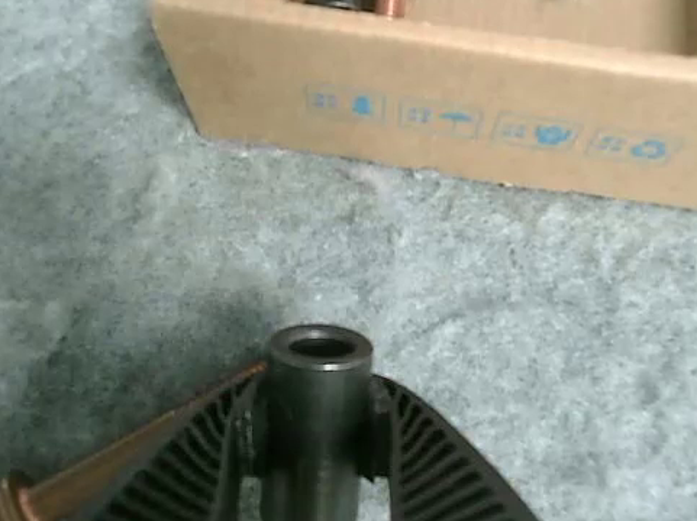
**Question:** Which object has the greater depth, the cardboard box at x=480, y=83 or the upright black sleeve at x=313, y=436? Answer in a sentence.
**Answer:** Comparing the cardboard box at x=480, y=83 with the upright black sleeve at x=313, y=436, the object at greater depth is the cardboard box.

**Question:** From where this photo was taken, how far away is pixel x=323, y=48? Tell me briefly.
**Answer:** Looking through the camera, pixel x=323, y=48 is about 14 centimeters away.

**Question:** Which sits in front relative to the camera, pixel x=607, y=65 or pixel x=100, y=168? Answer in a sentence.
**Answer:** Between pixel x=607, y=65 and pixel x=100, y=168, the lens is nearest to pixel x=607, y=65.

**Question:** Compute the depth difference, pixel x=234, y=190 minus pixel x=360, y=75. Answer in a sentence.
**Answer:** The depth gap between pixel x=360, y=75 and the farther pixel x=234, y=190 is 3 centimeters.

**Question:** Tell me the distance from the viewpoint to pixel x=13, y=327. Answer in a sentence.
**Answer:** From the viewpoint of this photo, pixel x=13, y=327 is 16 centimeters away.

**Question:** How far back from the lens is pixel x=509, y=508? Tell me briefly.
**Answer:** From the lens, pixel x=509, y=508 is about 9 centimeters away.

